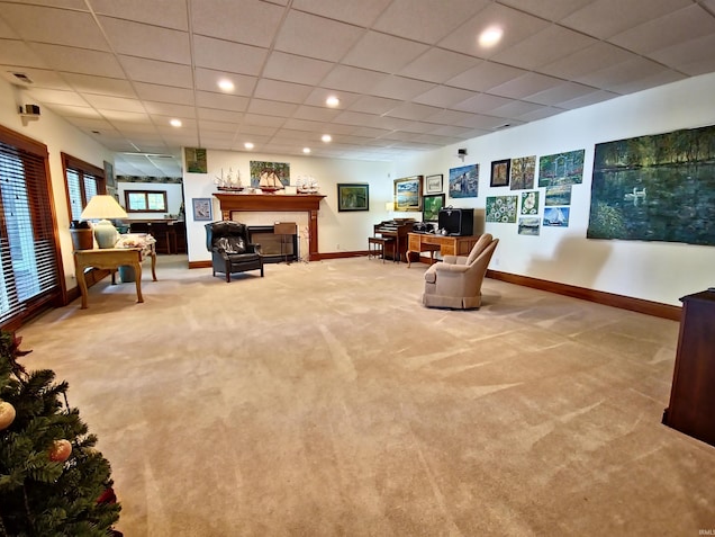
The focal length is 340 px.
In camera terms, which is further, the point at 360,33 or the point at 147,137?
the point at 147,137

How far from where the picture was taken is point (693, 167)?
371 centimetres

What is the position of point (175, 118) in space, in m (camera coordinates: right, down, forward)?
(-2.71, -2.23, 5.07)

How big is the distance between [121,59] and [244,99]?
138 cm

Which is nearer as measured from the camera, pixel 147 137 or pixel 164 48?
pixel 164 48

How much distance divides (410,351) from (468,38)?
2.72 m

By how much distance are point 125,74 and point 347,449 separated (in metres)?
4.10

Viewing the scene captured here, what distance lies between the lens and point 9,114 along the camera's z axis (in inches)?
146

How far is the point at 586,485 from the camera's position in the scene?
161 centimetres

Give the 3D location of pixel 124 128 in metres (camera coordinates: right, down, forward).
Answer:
(-3.83, -2.29, 5.59)

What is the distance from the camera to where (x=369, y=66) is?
133 inches

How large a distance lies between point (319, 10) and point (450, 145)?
5264 mm

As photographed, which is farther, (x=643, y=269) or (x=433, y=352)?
(x=643, y=269)

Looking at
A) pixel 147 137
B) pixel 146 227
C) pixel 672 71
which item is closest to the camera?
pixel 672 71

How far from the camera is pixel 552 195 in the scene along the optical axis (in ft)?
17.0

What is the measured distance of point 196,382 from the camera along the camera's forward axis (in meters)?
2.58

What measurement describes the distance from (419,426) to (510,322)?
2310 millimetres

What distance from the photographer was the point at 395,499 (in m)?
1.54

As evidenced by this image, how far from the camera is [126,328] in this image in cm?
376

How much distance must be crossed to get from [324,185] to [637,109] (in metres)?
6.26

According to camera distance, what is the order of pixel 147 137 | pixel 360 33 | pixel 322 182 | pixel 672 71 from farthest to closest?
pixel 322 182, pixel 147 137, pixel 672 71, pixel 360 33

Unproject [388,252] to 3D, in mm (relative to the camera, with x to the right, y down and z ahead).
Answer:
(773, -392, 8539)

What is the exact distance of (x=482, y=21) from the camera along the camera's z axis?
2.60 metres
